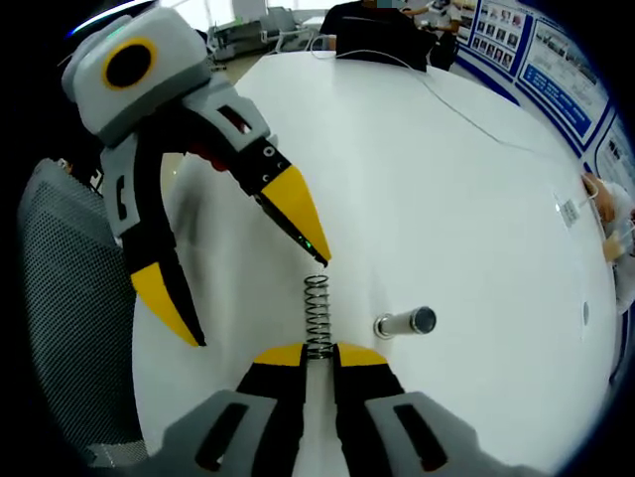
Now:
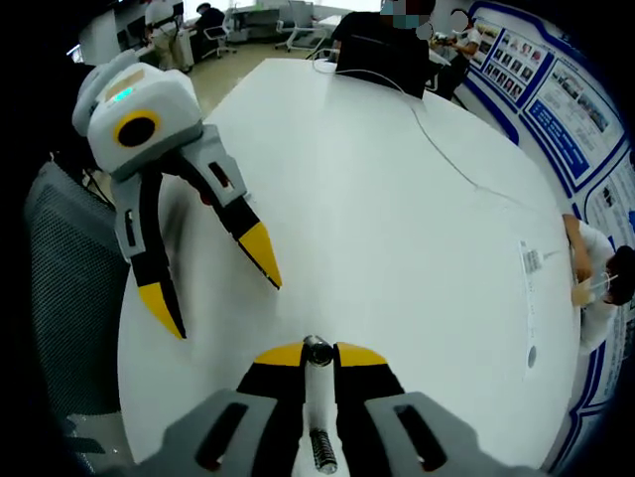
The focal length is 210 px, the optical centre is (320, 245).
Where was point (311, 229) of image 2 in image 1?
[351, 192]
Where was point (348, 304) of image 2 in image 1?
[413, 273]
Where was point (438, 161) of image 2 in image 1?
[460, 122]
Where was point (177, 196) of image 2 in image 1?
[189, 185]
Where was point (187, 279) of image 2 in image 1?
[206, 272]
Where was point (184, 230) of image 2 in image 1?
[199, 217]
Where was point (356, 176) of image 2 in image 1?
[387, 138]
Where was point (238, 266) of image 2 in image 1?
[270, 246]
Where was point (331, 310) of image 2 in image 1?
[395, 283]
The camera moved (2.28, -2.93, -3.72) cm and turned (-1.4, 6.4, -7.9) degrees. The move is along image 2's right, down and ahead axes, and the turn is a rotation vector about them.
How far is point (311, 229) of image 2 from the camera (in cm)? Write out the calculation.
Match in image 1: (351, 192)
Lens distortion: small
Without the rotation = (351, 192) rotated by (1.4, -6.4, 7.9) degrees = (335, 190)
Disparity in y = 190 - 229 = -39 px
Pixels from centre = 190 - 245 = -55 px
Depth = (focal length × move down - pixels from centre × move ahead) / disparity = (210 × (-2.93) - (-55) × (-3.72)) / (-39) = (-615.3 - 204.6) / (-39) = -819.9 / (-39) = 21.0 cm
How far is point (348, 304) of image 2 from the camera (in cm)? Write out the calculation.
Match in image 1: (413, 273)
Lens distortion: too large to triangulate
Depth by eye ≈ 18.5 cm
